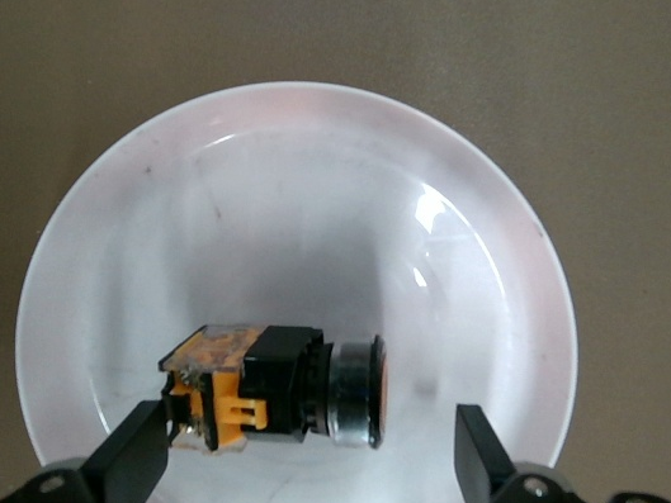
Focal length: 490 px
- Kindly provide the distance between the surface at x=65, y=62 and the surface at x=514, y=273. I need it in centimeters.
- The surface at x=65, y=62 and the surface at x=514, y=273 sit about 17.5 cm from each other.
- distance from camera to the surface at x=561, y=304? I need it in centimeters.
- In this image, the depth of the surface at x=561, y=304 is roughly 15.9 cm.
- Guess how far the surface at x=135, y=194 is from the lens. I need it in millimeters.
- In this image, the depth of the surface at x=135, y=194 is roughly 172 mm.
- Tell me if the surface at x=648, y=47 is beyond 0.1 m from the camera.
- Yes
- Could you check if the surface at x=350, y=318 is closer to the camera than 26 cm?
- Yes
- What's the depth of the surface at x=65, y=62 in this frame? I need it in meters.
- Looking through the camera, the surface at x=65, y=62 is about 0.174 m away.
